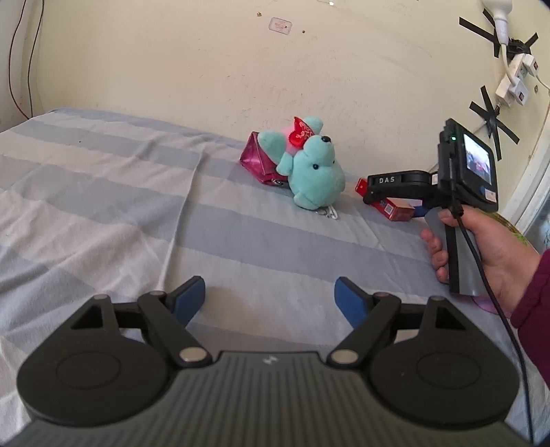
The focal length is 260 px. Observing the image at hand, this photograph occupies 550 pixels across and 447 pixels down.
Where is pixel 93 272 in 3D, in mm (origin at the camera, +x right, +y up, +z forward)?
(-113, -33, 134)

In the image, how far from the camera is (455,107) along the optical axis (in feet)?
1.26

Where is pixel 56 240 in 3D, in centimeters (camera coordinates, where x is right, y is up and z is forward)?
(-15.6, -1.5, 14.0)

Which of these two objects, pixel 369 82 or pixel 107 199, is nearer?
pixel 107 199

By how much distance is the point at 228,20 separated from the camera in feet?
1.04

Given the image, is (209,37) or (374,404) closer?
(374,404)

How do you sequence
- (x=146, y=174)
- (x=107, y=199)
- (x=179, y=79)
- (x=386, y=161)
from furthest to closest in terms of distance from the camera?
1. (x=386, y=161)
2. (x=179, y=79)
3. (x=146, y=174)
4. (x=107, y=199)

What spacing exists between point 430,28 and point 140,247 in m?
0.55

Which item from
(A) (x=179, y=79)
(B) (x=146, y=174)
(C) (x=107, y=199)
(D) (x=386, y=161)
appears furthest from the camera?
(D) (x=386, y=161)

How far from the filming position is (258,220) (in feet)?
0.78

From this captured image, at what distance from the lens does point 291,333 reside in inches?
5.85

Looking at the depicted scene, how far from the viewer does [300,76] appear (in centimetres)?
37.5

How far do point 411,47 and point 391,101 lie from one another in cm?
11.7

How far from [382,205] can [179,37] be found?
1.382 feet

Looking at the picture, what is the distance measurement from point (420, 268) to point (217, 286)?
22.6 cm

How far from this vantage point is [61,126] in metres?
0.29

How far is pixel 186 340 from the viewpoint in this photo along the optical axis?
0.07 m

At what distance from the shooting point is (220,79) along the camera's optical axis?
0.38 m

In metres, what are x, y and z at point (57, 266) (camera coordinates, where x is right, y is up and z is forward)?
(-0.139, -0.030, 0.124)

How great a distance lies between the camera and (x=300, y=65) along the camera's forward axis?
364 millimetres

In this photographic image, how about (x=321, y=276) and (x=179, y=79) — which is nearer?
(x=321, y=276)

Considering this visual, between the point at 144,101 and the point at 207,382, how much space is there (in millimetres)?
474

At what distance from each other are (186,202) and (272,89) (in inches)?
10.65
